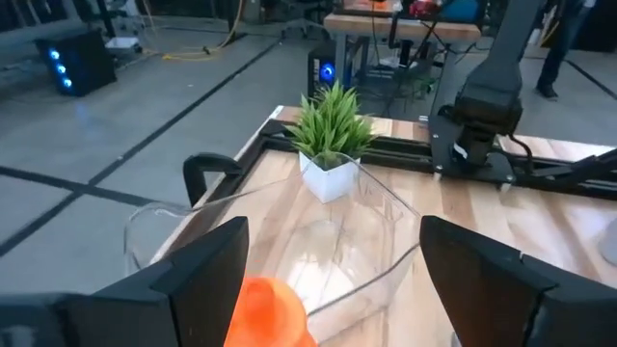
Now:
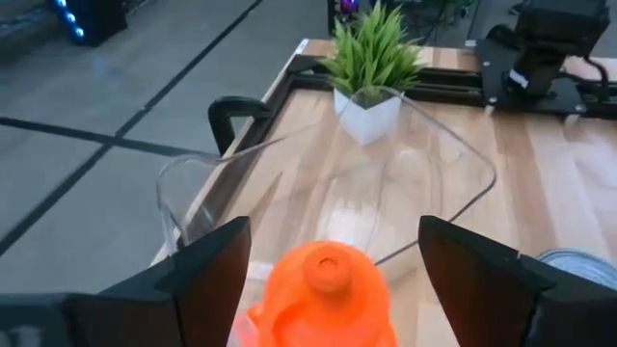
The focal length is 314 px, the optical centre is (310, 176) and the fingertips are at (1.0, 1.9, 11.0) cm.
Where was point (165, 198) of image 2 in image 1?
[131, 243]
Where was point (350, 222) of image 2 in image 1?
[307, 271]
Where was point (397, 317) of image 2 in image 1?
out of view
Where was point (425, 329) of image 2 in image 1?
out of view
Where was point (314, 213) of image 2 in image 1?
[275, 262]
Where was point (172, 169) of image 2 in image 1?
[143, 214]
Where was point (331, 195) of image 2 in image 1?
[291, 246]
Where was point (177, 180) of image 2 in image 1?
[146, 227]
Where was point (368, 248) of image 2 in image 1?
[323, 296]
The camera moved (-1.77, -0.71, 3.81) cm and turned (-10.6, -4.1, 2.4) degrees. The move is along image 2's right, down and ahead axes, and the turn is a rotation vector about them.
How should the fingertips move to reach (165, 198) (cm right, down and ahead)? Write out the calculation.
Match in image 1: (131, 243)
Lens distortion: small
Without the rotation = (131, 243) rotated by (10.6, 4.1, -2.4) degrees = (165, 189)
Disparity in y = 189 - 198 = -9 px, too small to triangulate
Estimated depth ~ 26.0 cm
Right of the camera = (x - centre x) * depth / focal length = (165 - 310) * 26.0 / 314 = -12.0 cm
Down from the camera = (y - centre y) * depth / focal length = (198 - 176) * 26.0 / 314 = 1.8 cm
Offset = (right, down, depth) - fingertips = (-12.0, 1.8, 26.0) - (1.0, 1.9, 11.0) = (-13.0, -0.1, 15.0) cm
Between the fingers? no
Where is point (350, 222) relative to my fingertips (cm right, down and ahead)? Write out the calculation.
Match in image 1: (307, 271)
Lens distortion: small
Without the rotation = (307, 271) rotated by (10.6, 4.1, -2.4) degrees = (332, 210)
Disparity in x = 332 - 350 = -18 px
Pixels from centre = 332 - 310 = 22 px
Depth = (focal length * move right - pixels from centre * move ahead) / disparity = (314 * (-1.77) - 22 * 3.81) / (-18) = (-555.78 - 83.82) / (-18) = -639.6 / (-18) = 35.5 cm
Right of the camera = (x - centre x) * depth / focal length = (350 - 310) * 35.5 / 314 = 4.5 cm
Down from the camera = (y - centre y) * depth / focal length = (222 - 176) * 35.5 / 314 = 5.2 cm
Offset = (right, down, depth) - fingertips = (4.5, 5.2, 35.5) - (1.0, 1.9, 11.0) = (3.5, 3.3, 24.5) cm
Between the fingers? no
